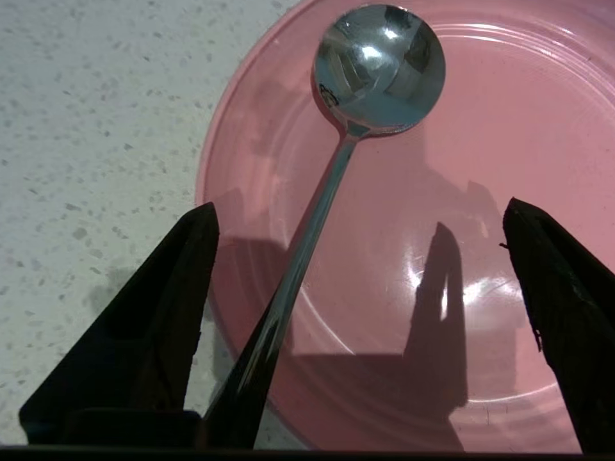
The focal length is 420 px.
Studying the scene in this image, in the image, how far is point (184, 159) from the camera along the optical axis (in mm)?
170

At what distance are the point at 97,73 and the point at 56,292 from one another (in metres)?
0.09

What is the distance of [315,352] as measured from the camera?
14.8 cm

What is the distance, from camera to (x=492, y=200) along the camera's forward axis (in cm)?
15.6

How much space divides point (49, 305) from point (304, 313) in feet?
0.33

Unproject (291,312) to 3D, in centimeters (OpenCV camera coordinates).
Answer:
(-0.6, 2.9, 14.9)

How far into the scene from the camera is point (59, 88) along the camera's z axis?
17.9 centimetres

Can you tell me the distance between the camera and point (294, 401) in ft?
0.45

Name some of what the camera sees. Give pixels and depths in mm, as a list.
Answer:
- speckled countertop [39,129]: 176 mm
- metal spoon [325,198]: 156 mm
- pink plate [551,159]: 157 mm

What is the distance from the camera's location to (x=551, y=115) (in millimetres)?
159

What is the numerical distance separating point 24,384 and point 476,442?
16.8 centimetres

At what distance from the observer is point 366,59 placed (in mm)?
142

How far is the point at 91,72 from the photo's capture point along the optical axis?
0.588ft

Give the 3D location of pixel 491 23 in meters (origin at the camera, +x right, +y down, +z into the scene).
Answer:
(0.073, -0.082, 0.163)

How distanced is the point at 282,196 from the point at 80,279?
0.09m
